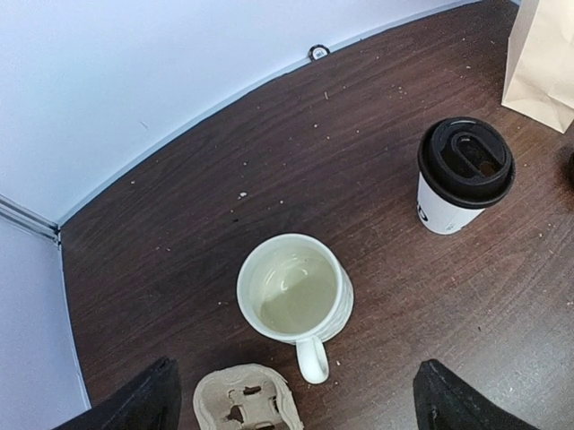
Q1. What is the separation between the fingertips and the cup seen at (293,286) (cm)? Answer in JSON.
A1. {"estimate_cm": 22.7}

